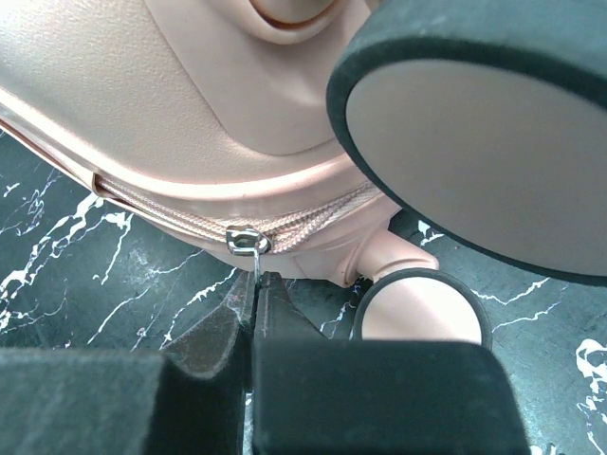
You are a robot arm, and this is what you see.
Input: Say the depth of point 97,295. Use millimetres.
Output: 266 mm
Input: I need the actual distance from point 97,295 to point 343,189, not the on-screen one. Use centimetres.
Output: 21.9 cm
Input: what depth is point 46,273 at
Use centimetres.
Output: 28.1 cm
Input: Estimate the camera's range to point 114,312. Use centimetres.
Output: 25.9 cm
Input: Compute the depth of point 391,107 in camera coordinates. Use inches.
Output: 2.5 in
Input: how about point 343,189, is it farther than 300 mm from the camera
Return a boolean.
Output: false
